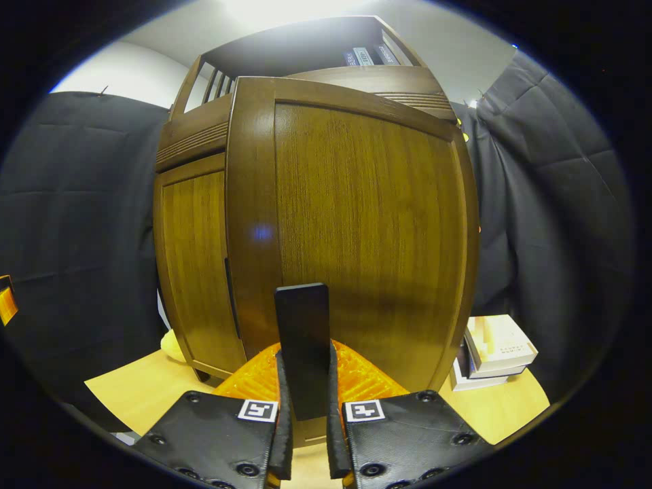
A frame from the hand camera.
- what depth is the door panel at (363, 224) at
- 186 mm
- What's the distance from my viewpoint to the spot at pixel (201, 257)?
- 323 mm
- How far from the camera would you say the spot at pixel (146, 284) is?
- 824 mm
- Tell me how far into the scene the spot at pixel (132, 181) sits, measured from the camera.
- 714 mm
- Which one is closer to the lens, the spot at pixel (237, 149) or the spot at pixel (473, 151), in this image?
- the spot at pixel (237, 149)
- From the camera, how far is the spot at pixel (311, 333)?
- 122 mm
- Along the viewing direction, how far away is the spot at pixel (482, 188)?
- 864 mm
